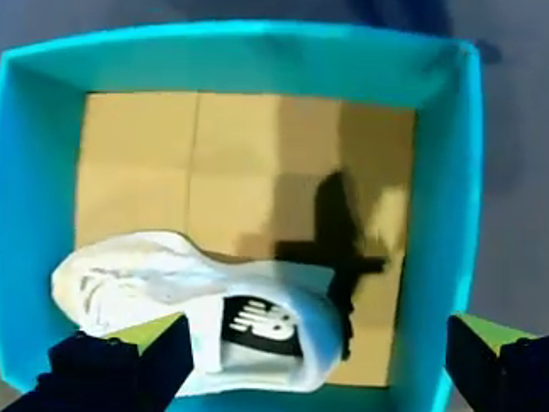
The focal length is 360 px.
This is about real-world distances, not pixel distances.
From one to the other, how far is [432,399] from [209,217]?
250mm

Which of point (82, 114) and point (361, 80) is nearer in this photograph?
point (361, 80)

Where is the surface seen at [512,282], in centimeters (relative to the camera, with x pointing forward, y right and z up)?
(30.4, 24.1, -8.4)

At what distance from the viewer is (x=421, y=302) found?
25.0 centimetres

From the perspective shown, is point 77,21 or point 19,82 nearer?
point 19,82

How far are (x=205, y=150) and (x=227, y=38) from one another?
0.150 m

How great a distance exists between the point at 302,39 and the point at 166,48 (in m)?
0.097

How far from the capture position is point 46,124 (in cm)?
30.4

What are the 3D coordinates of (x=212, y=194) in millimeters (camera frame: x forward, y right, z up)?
(343, -60, 11)

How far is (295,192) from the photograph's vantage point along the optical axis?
1.087ft

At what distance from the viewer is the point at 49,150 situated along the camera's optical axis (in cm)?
31.6

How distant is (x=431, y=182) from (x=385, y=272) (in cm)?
10.5

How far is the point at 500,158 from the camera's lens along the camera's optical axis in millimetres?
302

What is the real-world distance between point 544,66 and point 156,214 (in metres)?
0.446

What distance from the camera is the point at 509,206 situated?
0.302 metres

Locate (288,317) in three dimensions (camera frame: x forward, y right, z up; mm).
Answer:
(298, 11, -96)

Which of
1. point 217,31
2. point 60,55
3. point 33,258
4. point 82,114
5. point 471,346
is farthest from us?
point 82,114

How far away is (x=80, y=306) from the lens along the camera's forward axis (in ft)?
0.973

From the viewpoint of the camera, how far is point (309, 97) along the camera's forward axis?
32.7 centimetres

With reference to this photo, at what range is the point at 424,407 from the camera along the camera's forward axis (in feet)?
0.666

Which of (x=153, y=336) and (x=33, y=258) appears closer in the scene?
(x=153, y=336)

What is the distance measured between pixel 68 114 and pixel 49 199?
93 millimetres

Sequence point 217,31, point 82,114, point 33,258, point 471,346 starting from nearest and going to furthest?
point 471,346 → point 217,31 → point 33,258 → point 82,114
